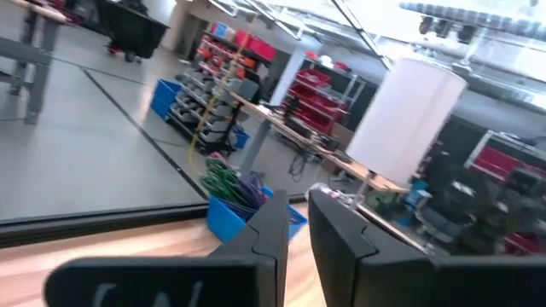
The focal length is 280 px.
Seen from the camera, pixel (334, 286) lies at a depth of 3.0 inches.
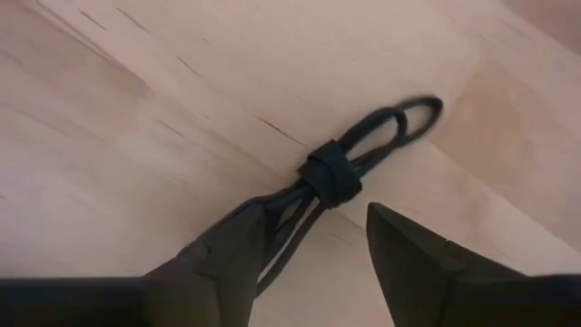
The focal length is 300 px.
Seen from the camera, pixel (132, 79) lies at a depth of 3.9 inches.
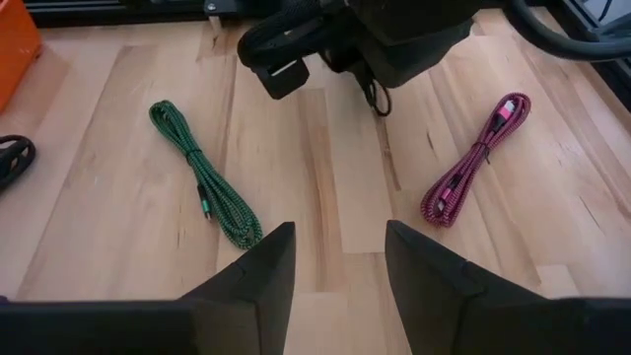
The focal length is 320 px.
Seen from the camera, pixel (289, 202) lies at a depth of 10.2 inches.
